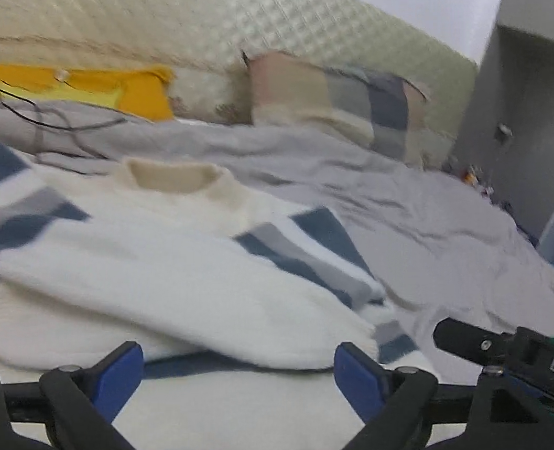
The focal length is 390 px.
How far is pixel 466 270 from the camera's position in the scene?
66.7 cm

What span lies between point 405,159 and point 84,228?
3.789 ft

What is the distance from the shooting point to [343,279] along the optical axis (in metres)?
0.424

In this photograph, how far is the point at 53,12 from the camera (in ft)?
2.698

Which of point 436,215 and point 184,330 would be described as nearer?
point 184,330

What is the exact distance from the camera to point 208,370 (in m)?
0.291

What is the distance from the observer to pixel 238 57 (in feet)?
3.576

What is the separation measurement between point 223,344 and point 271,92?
85.2cm

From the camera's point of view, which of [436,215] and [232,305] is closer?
[232,305]

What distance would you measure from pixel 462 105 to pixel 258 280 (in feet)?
4.819

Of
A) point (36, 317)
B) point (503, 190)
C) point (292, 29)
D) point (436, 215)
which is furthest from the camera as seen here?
point (503, 190)

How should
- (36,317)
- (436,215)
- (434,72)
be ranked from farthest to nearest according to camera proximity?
1. (434,72)
2. (436,215)
3. (36,317)

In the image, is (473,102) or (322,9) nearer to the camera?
(322,9)

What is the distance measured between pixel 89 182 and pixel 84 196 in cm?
3.9

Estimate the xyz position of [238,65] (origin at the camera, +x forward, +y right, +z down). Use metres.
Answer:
(1.101, -0.107, -0.476)

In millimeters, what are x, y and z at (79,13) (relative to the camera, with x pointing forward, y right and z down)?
(857, -516, -590)

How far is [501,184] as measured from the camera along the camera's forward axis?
68.09 inches

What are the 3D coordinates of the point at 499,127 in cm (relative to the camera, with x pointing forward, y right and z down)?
(165.6, 109.2, -49.2)

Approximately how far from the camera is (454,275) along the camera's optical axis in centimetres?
62.9

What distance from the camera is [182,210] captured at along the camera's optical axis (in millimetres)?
502

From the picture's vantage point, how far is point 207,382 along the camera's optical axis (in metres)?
0.280

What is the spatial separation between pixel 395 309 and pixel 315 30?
3.162ft

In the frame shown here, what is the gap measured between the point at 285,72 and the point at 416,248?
2.052ft
